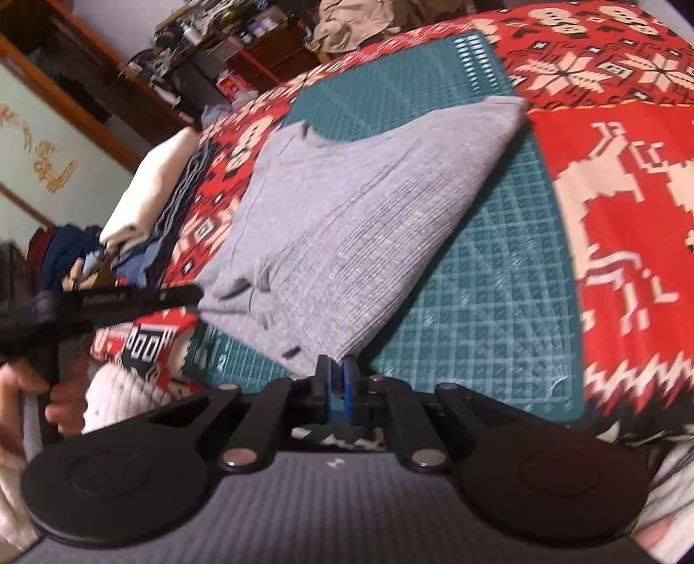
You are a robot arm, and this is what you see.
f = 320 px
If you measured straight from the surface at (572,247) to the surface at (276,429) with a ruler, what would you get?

Around 16.7 cm.

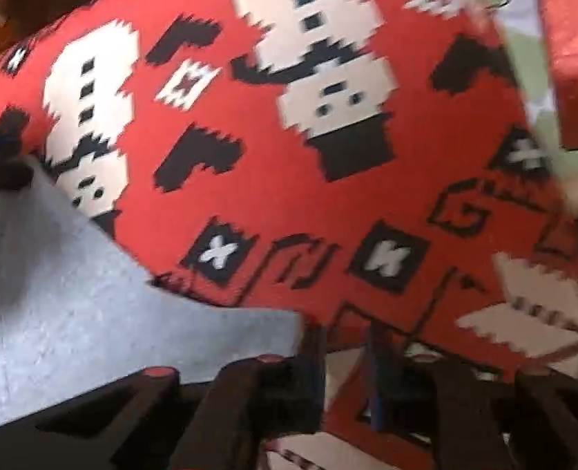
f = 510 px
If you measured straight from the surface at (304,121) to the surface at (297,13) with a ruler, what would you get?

Around 6.4 cm.

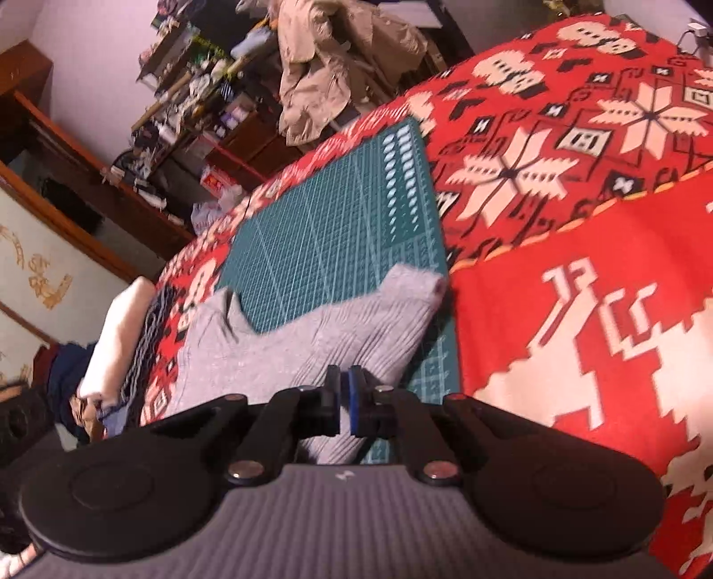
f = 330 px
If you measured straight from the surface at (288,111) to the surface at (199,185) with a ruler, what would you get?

Around 165.5 cm.

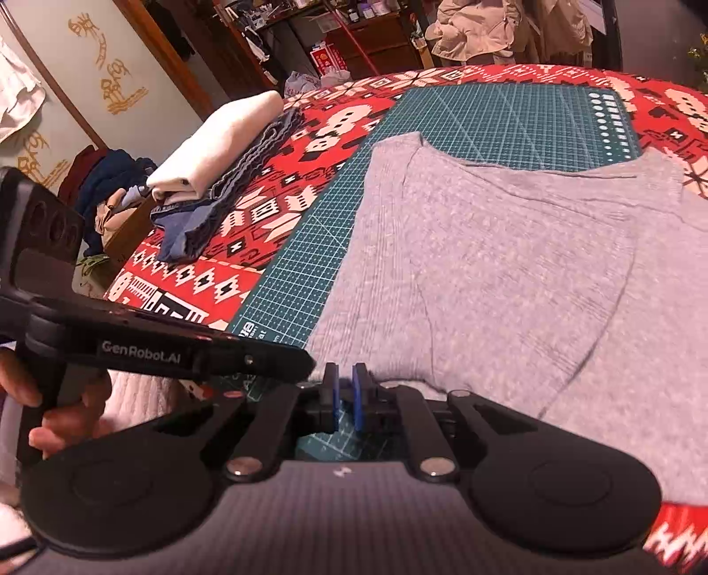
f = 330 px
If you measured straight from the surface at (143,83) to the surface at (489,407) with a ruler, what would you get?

Around 204.1 cm.

